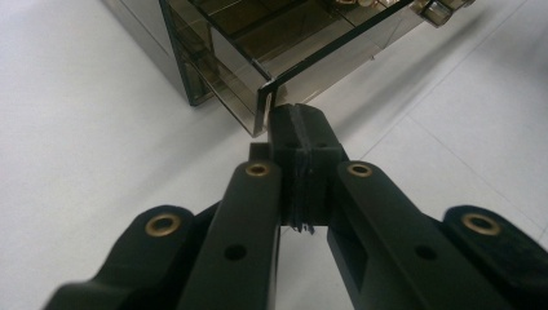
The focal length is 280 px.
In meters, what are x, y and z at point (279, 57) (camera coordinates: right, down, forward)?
(0.004, -0.060, 0.173)

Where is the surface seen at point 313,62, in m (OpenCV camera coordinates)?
(0.014, -0.034, 0.102)

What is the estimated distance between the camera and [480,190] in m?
0.155

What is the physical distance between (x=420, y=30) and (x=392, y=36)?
0.055 m

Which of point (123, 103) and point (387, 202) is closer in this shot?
point (387, 202)

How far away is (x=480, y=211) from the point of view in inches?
2.59

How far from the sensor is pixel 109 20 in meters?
0.175

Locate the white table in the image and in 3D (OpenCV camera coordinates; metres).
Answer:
(83, 141), at (-0.097, -0.007, 0.142)

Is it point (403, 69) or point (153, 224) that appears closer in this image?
point (153, 224)

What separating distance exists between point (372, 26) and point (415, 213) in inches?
3.54

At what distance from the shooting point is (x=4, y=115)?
0.469 ft

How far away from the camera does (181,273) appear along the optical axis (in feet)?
0.186

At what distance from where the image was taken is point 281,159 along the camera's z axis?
0.086m

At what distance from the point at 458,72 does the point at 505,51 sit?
50mm

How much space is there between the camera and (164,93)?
15.8 centimetres

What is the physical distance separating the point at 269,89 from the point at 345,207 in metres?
0.046

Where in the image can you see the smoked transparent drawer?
(284, 58)

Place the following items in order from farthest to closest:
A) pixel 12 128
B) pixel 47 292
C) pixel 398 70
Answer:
pixel 398 70 → pixel 12 128 → pixel 47 292

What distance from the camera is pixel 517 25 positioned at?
21.4cm
